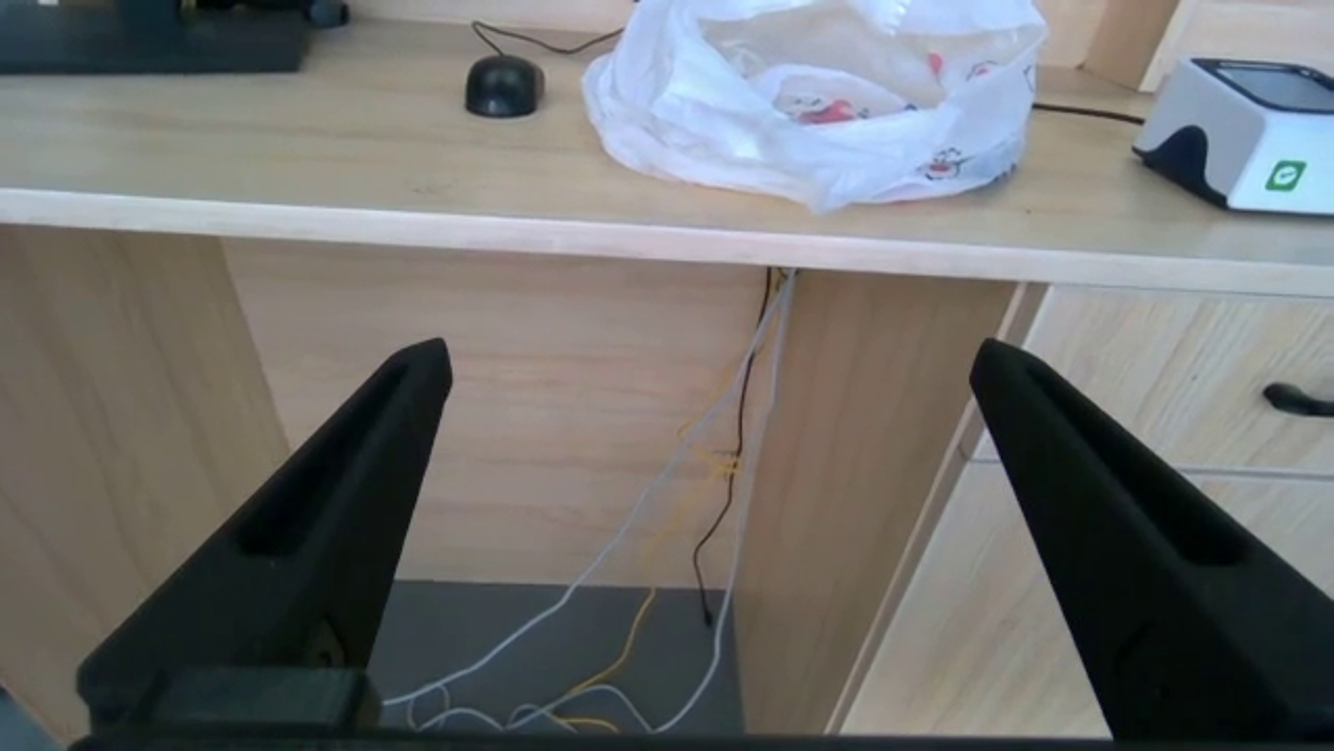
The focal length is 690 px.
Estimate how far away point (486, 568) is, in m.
1.224
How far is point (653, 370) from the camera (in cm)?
91.9
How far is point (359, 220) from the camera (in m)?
0.361
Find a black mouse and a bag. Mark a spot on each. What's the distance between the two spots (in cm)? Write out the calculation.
Black mouse: pixel (507, 82), depth ≈ 47.1 cm
Bag: pixel (826, 103), depth ≈ 45.7 cm
Difference across the image ≈ 21.8 cm
Depth difference = 47.1 − 45.7 = 1.4 cm
Total distance = √(difference across the image² + depth difference²) = √(21.8² + 1.4²) = 21.8 cm
